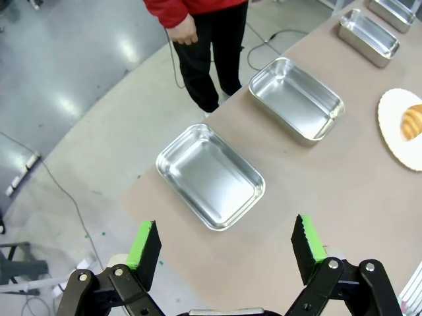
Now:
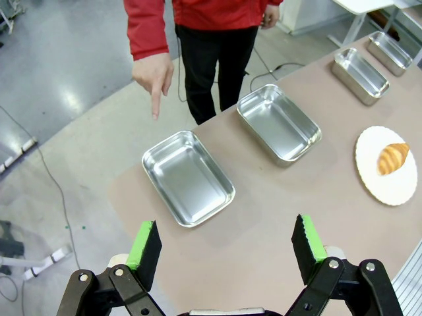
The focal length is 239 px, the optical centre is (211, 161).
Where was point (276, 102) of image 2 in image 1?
[289, 76]
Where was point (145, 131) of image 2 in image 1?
[148, 125]
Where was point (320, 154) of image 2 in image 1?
[344, 126]
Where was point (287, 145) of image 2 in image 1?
[309, 121]
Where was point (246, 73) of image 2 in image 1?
[242, 48]
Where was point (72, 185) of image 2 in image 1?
[84, 193]
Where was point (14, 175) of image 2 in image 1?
[23, 194]
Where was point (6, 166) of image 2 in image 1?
[14, 187]
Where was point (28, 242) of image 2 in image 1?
[50, 259]
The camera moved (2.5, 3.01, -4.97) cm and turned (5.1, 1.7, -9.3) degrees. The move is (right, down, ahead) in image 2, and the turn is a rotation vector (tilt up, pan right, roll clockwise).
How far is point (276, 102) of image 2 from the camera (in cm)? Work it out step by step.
In image 1: (289, 76)
Lens distortion: too large to triangulate
Depth by eye ≈ 56.7 cm
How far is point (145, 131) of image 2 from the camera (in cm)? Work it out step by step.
In image 1: (148, 125)
Lens distortion: small
With the camera's turn undone = (148, 125) rotated by (-5.1, -1.7, 9.3) degrees = (146, 136)
Disparity in y = 136 - 131 = 5 px, too small to triangulate
Depth by eye ≈ 161.1 cm
